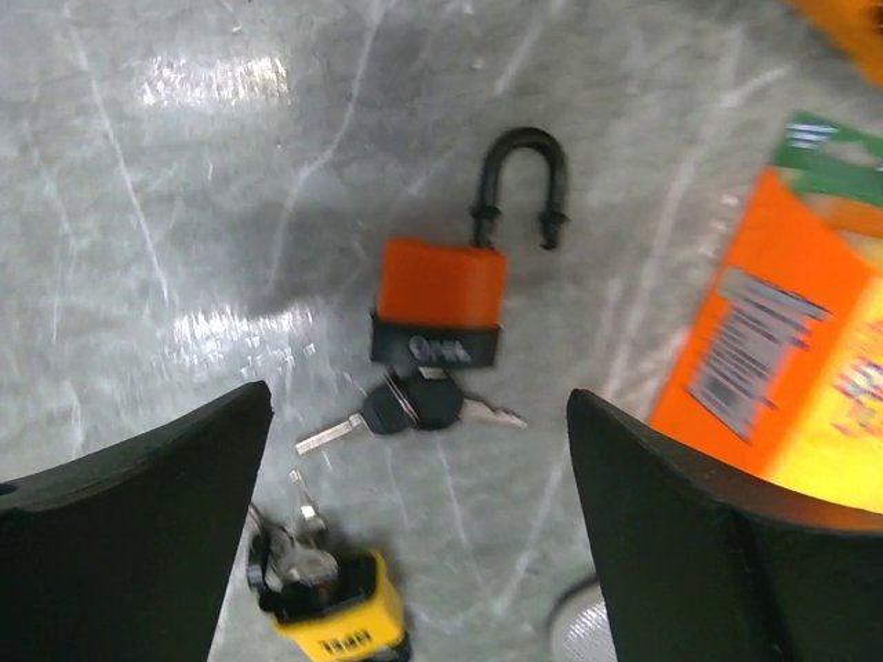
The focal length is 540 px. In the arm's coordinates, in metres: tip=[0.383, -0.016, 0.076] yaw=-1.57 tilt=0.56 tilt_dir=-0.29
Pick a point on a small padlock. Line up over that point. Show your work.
Small padlock: at (439, 299)
Spot straight below the gripper: (404, 351)
Offset right in the picture ≈ 0.012 m
Offset up in the picture ≈ 0.017 m
Picture right, in the arm's axes = (cos(yaw), sin(yaw)) = (cos(-1.57), sin(-1.57)) = (0.001, -1.000)
Picture up, in the arm's axes = (-sin(yaw), cos(yaw)) = (1.000, 0.001)
Move = offset right × picture right + offset up × picture up = 0.012 × (0.001, -1.000) + 0.017 × (1.000, 0.001) = (0.017, -0.012) m
Target = tip + move = (0.383, -0.016) + (0.017, -0.012) = (0.400, -0.028) m
Distance to move = √(0.017² + (-0.012)²) = 0.021 m
Lined up before moving (within 0.02 m)? 0.021 ≥ 0.02, so no
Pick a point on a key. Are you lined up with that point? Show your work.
Key: at (388, 413)
Spot straight below the gripper: (404, 351)
Offset right in the picture ≈ -0.004 m
Offset up in the picture ≈ -0.033 m
Picture right, in the arm's axes = (cos(yaw), sin(yaw)) = (cos(-1.57), sin(-1.57)) = (0.001, -1.000)
Picture up, in the arm's axes = (-sin(yaw), cos(yaw)) = (1.000, 0.001)
Move = offset right × picture right + offset up × picture up = -0.004 × (0.001, -1.000) + (-0.033) × (1.000, 0.001) = (-0.033, 0.004) m
Target = tip + move = (0.383, -0.016) + (-0.033, 0.004) = (0.350, -0.012) m
Distance to move = √((-0.033)² + 0.004²) = 0.033 m
Lined up (within 0.02 m)? 0.033 ≥ 0.02, so no
